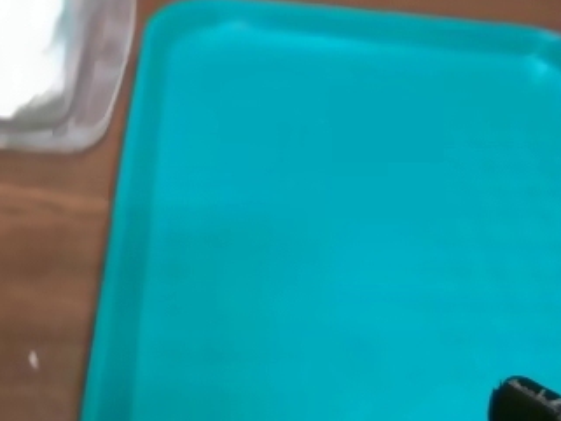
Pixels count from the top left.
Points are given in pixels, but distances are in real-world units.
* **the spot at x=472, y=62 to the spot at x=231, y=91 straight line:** 0.17 metres
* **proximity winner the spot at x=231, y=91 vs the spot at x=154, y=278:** the spot at x=154, y=278
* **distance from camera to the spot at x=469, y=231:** 0.29 metres
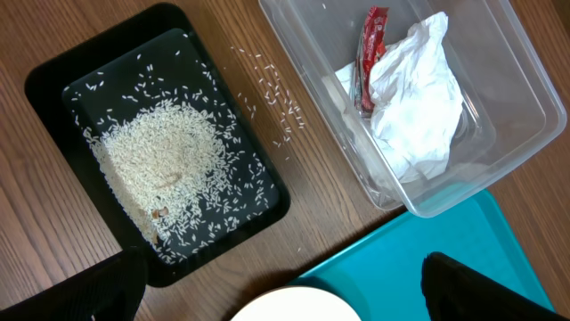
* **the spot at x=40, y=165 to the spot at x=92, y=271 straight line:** 0.35 metres
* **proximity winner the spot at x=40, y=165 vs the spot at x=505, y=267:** the spot at x=40, y=165
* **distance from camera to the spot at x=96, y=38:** 0.32 metres
